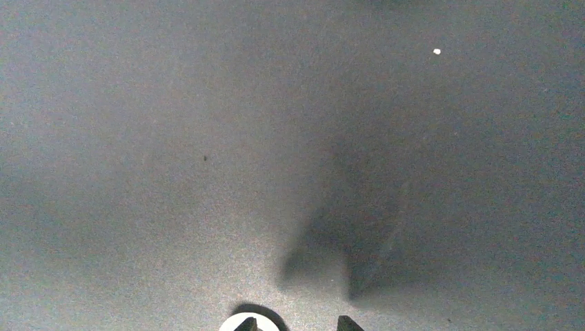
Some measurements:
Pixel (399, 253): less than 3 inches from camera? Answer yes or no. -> no
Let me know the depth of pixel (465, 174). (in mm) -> It's roughly 111 millimeters from the lens.
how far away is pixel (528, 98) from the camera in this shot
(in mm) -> 105 millimeters, roughly.
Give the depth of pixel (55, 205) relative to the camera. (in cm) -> That's 15.3 centimeters.
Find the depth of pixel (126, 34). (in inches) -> Pixel (126, 34) sits about 5.5 inches away.
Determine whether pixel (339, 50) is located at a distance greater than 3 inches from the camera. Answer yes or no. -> yes
